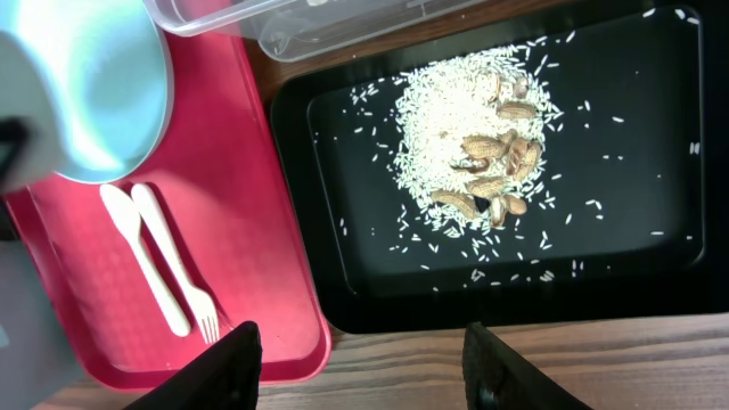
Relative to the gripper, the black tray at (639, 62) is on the right.
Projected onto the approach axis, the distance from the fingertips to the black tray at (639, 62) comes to 0.166 metres.
